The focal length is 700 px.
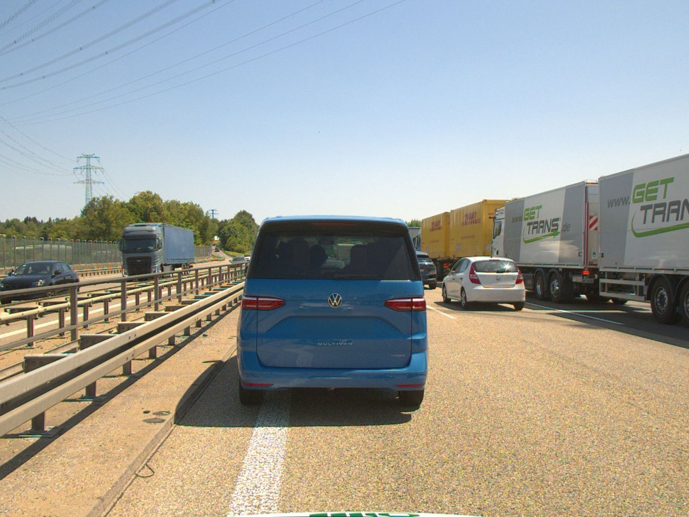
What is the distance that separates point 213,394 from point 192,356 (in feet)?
8.00

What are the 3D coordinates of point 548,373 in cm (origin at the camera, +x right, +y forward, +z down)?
(267, 920, 143)

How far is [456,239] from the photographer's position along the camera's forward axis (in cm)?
3898

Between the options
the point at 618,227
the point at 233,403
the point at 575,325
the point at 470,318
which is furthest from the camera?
the point at 618,227

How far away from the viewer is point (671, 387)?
8.38 metres

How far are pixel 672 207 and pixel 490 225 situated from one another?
57.3 ft

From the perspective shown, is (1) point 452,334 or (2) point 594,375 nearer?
(2) point 594,375

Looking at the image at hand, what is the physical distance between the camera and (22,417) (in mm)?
4176

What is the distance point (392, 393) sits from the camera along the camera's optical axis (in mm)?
7612

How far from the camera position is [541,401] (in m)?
7.41

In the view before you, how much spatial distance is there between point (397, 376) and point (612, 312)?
14.4m

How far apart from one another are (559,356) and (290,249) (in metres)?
5.20

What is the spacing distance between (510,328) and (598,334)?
1.77 m

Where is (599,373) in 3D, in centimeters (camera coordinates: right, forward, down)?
(336, 925, 144)

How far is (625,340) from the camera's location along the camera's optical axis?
12.9 meters

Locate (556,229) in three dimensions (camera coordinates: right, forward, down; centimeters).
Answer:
(701, 2318, -92)

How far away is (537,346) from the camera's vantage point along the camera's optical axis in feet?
39.3

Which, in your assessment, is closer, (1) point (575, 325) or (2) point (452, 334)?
(2) point (452, 334)

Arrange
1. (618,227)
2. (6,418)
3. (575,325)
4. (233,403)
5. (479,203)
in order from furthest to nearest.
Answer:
(479,203), (618,227), (575,325), (233,403), (6,418)

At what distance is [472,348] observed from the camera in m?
11.5

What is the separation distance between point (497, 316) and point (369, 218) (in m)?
12.0

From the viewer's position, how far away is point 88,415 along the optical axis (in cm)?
621
